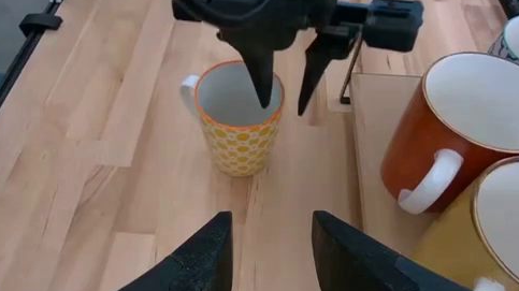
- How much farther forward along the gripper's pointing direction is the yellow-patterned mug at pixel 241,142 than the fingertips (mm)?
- Approximately 214 mm.
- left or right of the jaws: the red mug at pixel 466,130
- Right, judging by the image.
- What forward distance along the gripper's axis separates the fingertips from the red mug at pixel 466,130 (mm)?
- That'd be 129 mm.
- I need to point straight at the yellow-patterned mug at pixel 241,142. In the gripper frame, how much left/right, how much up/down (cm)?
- It's 1.3 cm to the left and 3.8 cm down in the gripper's frame.
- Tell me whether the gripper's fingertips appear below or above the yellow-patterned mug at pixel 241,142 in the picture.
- The gripper's fingertips appear below the yellow-patterned mug at pixel 241,142 in the picture.
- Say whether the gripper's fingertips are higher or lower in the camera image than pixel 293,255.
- The gripper's fingertips are higher in the camera image.
